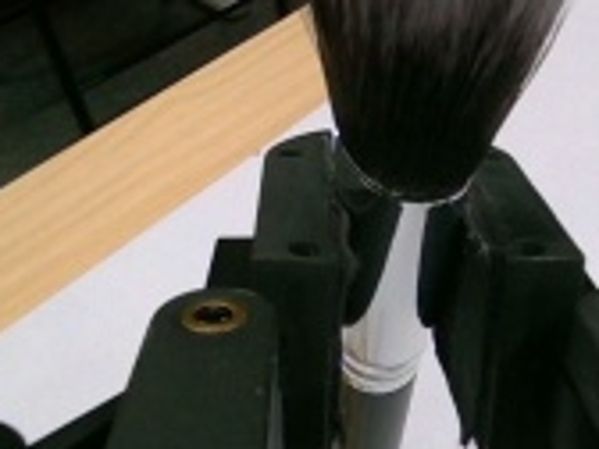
depth of the spot at pixel (533,23)
[m] Round it.
0.07 metres
In terms of depth, which comes first from the camera: the spot at pixel (586,229) or the makeup brush located at (415,112)?
the makeup brush located at (415,112)
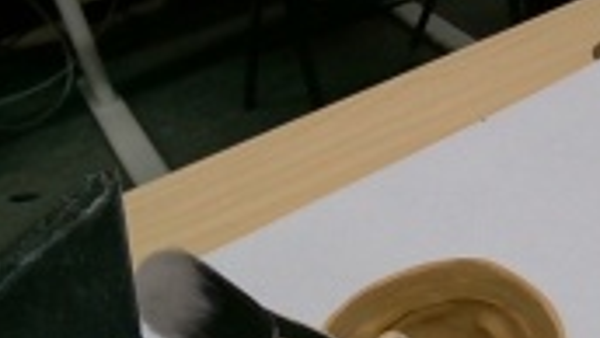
depth of the spot at pixel (40,22)
[m] Round it.
1.94 metres
In terms of depth, which comes first from the camera: the spot at pixel (434,33) or the spot at pixel (347,224)?
the spot at pixel (347,224)
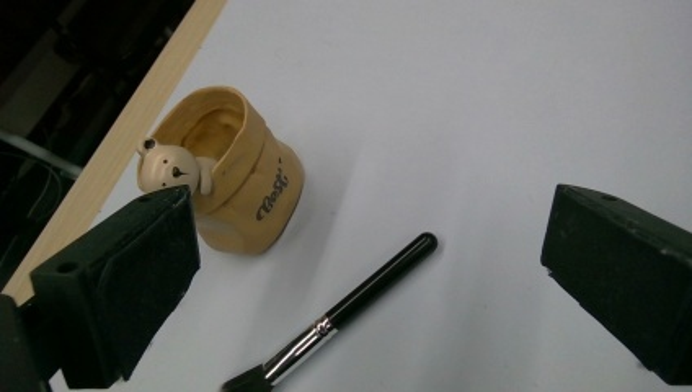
depth of the spot at pixel (302,231)
[m] Round it.
0.24 metres
In terms of depth, which comes first from the camera: the pot located at (237,175) or the spot at pixel (57,182)?
the pot located at (237,175)
